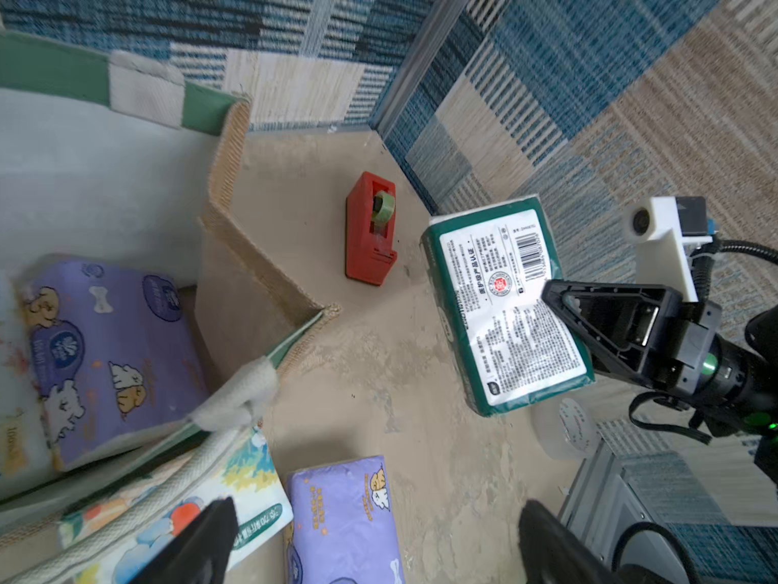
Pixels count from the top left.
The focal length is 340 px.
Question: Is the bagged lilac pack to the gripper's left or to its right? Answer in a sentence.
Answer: That's left.

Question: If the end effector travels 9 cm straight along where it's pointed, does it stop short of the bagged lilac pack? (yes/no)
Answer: Yes.

